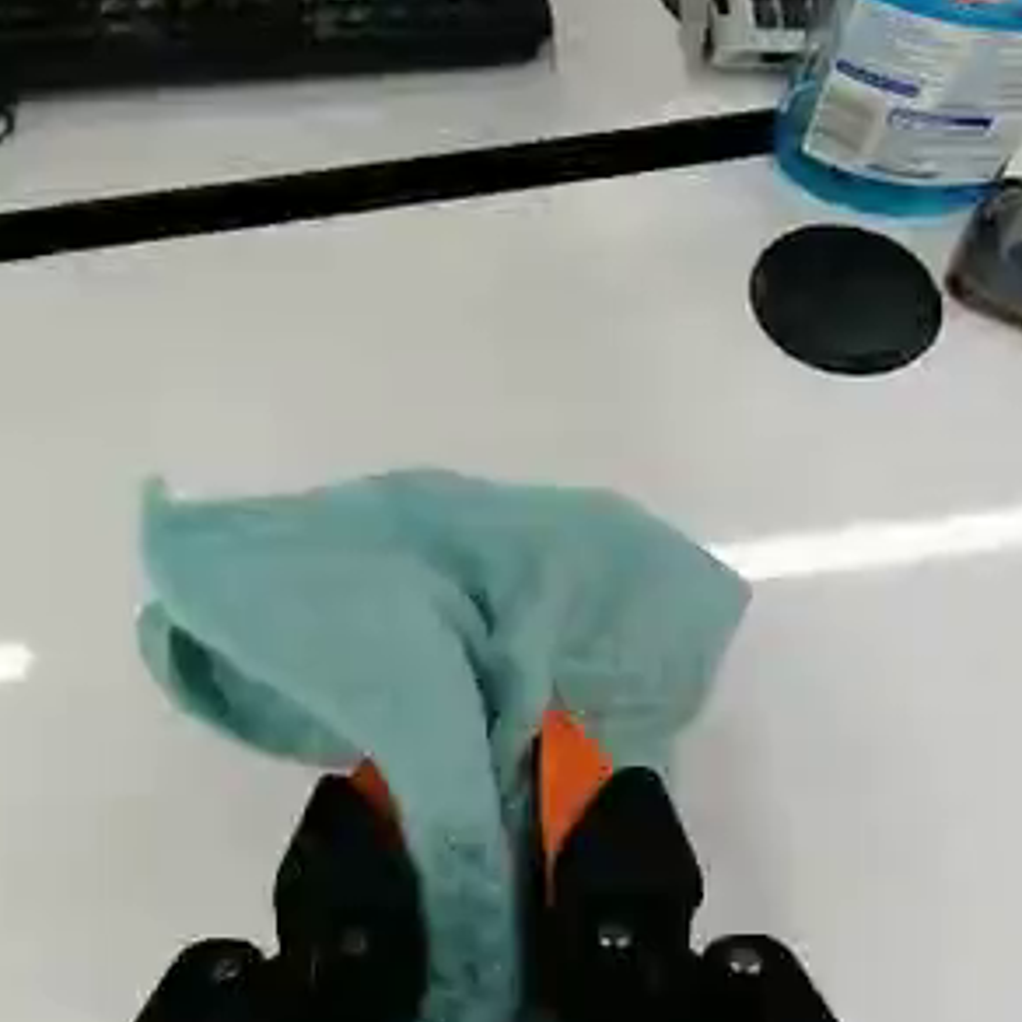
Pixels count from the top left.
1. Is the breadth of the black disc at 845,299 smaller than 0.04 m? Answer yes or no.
No
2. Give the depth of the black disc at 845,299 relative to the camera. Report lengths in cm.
About 40.2 cm
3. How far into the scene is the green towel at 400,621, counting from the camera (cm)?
About 14.3 cm
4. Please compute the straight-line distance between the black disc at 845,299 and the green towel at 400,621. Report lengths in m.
About 0.355 m
